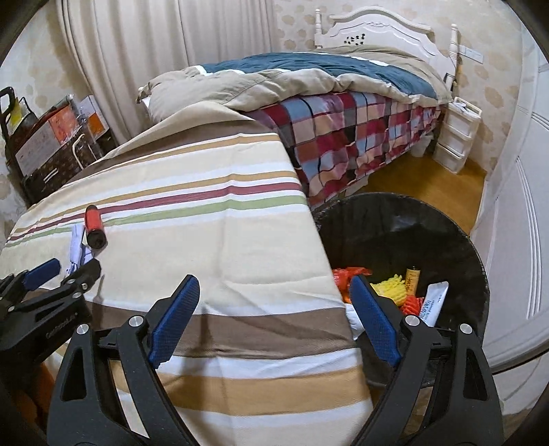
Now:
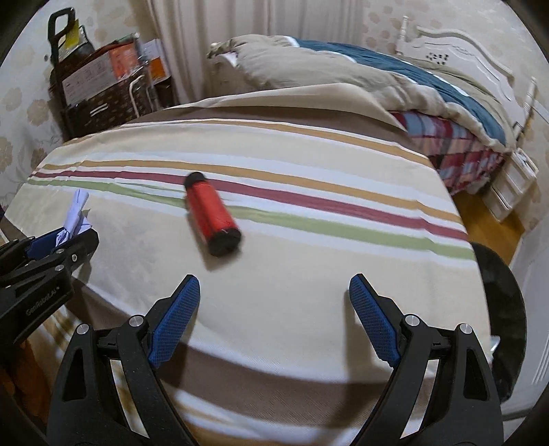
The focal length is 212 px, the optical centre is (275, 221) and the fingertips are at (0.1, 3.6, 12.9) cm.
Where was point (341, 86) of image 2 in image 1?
[191, 107]
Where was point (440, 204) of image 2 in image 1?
[265, 168]
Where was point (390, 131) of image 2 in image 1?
[238, 125]
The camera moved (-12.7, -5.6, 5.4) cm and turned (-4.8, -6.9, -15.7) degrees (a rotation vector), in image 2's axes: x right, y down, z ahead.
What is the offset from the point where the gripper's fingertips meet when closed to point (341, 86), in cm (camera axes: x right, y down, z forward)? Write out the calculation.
Same point in image 1: (191, 107)
Lens distortion: too large to triangulate
Depth ≈ 21.8 cm
Right of the camera ≈ 8.4 cm
Down from the camera ≈ -17.0 cm
From the fingertips = (right, down, depth) - fingertips = (8.4, -17.0, 21.8) - (0.1, 3.6, 12.9) = (8.3, -20.6, 8.9) cm
Would closing now pinch that exact spot? no
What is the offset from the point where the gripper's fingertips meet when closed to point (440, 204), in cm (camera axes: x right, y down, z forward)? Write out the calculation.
Same point in image 1: (265, 168)
Lens distortion: too large to triangulate
Depth ≈ 16.0 cm
Right of the camera ≈ 16.0 cm
Down from the camera ≈ -1.6 cm
From the fingertips = (right, down, depth) - fingertips = (16.0, -1.6, 16.0) - (0.1, 3.6, 12.9) = (15.9, -5.2, 3.1) cm
Would closing now pinch that exact spot? no
